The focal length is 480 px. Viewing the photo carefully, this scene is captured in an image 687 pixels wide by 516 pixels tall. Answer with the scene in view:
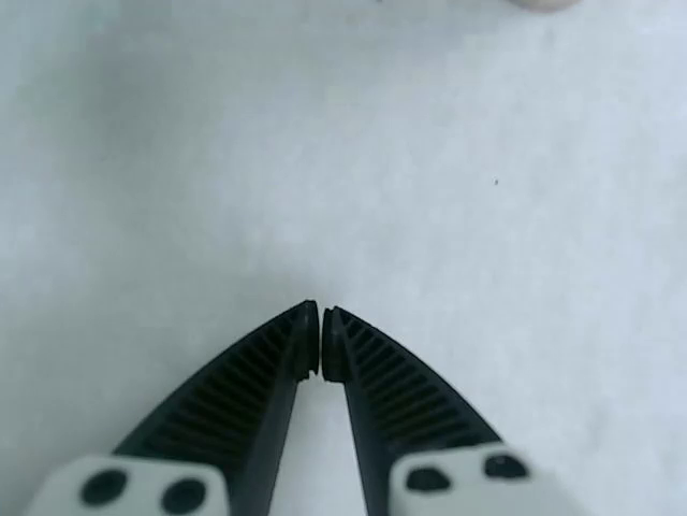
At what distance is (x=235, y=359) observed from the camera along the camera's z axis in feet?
0.355

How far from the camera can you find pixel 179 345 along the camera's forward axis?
5.69 inches

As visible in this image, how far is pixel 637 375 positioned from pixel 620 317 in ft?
0.058

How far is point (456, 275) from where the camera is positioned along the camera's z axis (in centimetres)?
15.0

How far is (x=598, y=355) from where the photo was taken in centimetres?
14.7

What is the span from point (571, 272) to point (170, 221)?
12.5 cm

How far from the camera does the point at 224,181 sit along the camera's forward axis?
15.2cm

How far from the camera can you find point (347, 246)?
0.493 ft

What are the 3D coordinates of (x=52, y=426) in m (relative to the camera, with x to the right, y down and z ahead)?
(-0.086, 0.048, 0.139)

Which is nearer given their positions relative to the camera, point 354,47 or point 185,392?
point 185,392

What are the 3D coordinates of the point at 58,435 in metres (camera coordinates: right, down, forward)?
(-0.084, 0.051, 0.139)

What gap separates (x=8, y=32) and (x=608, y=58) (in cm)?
20.0

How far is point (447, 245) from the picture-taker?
151 mm

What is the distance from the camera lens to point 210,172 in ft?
0.500

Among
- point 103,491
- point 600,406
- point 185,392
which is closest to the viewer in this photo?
point 103,491

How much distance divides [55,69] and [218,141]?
59 millimetres

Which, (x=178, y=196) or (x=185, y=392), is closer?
(x=185, y=392)

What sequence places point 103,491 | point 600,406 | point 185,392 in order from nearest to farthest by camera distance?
point 103,491
point 185,392
point 600,406

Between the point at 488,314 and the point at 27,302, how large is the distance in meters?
0.139

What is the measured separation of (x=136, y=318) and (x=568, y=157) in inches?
5.64

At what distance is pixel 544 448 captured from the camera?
5.56 inches

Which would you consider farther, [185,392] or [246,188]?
[246,188]

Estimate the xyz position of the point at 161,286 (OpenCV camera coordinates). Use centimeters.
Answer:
(-5.8, 0.9, 14.7)
